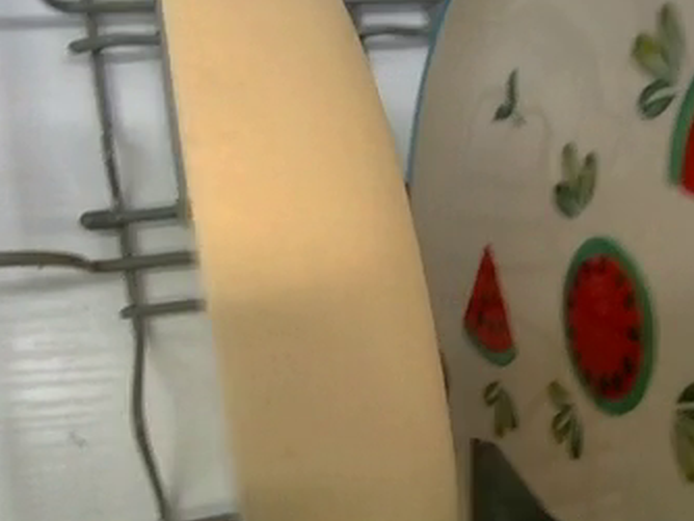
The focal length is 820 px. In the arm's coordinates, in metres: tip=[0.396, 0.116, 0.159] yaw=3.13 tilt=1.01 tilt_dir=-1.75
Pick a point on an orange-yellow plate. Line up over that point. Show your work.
Orange-yellow plate: pixel (310, 333)
Going straight down, the gripper lands at: (335, 461)
Error right in the image ≈ -0.025 m
Error up in the image ≈ 0.014 m
Image right, in the arm's axes = (cos(yaw), sin(yaw)) = (cos(3.13), sin(3.13)) = (-1.000, 0.012)
Image up, in the arm's axes = (-sin(yaw), cos(yaw)) = (-0.012, -1.000)
Move = error right × image right + error up × image up = -0.025 × (-1.000, 0.012) + 0.014 × (-0.012, -1.000) = (0.025, -0.014) m
Goal = tip + move = (0.396, 0.116) + (0.025, -0.014) = (0.421, 0.102) m
Distance to move = √(0.025² + (-0.014)²) = 0.029 m
Already lined up (within 0.02 m)? 0.029 ≥ 0.02, so no
